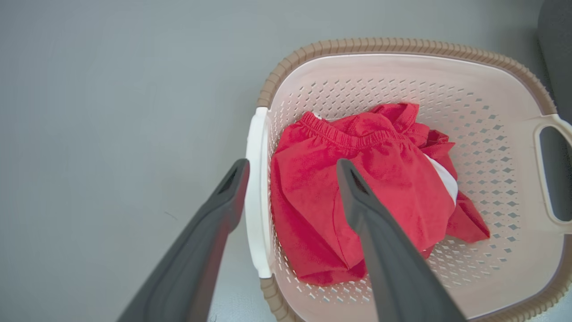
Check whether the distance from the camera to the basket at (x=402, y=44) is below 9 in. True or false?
True.
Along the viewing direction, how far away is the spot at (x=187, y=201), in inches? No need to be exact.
11 in.
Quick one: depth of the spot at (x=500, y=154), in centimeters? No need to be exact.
22 cm.
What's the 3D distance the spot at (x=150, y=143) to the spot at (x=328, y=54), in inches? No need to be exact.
9 in.
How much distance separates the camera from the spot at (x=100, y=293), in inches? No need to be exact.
10 in.
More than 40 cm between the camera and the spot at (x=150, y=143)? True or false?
False.
